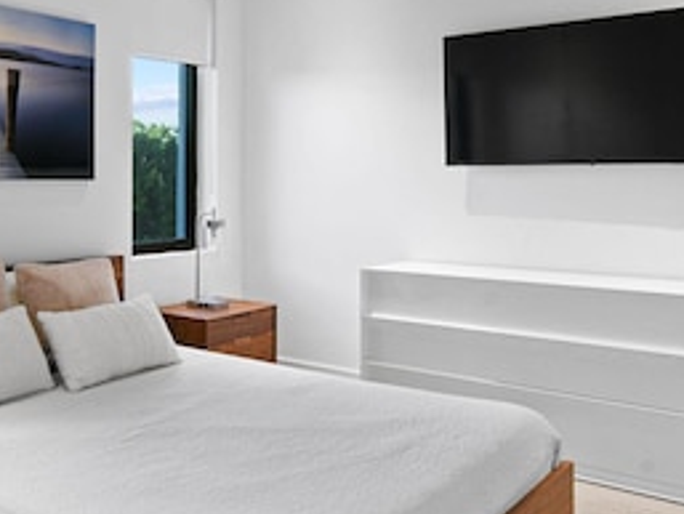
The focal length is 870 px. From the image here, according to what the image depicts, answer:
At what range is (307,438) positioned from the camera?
262 cm

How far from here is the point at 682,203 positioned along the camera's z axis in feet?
13.7

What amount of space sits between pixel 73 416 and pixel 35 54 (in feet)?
6.23

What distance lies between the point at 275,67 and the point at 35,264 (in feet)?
7.36

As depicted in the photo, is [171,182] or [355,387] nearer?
[355,387]

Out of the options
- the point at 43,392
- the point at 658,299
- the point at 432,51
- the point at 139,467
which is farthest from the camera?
the point at 432,51

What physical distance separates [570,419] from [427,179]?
1.43m

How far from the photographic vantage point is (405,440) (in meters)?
2.64

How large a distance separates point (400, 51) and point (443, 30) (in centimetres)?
26

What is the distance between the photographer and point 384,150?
4.91 metres

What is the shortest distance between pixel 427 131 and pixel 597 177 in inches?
34.8

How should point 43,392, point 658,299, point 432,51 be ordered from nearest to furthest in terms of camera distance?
1. point 43,392
2. point 658,299
3. point 432,51

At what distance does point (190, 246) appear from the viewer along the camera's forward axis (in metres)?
5.15

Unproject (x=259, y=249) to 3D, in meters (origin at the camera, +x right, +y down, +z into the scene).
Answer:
(-0.53, -0.05, 5.38)

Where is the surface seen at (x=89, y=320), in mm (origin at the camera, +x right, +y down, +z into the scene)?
(-961, 244, 3200)

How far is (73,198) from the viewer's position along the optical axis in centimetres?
407

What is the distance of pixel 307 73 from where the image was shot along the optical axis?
16.8 ft

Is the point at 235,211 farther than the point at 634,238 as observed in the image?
Yes

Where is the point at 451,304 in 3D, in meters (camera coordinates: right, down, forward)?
(0.49, 0.22, 4.34)

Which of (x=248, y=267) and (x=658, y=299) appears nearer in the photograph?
(x=658, y=299)

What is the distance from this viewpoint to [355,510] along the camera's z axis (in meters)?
2.12

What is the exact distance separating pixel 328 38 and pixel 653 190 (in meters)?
1.90

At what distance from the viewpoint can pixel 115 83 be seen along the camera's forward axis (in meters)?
4.31
